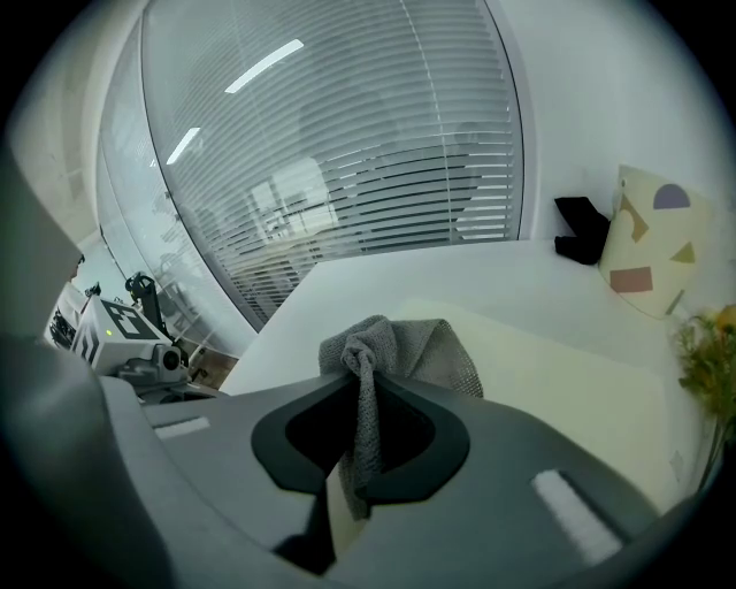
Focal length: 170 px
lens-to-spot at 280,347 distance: 234 mm
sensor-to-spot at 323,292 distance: 325 mm
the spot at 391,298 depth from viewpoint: 267 mm
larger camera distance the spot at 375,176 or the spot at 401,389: The spot at 375,176
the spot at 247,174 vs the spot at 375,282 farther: The spot at 247,174
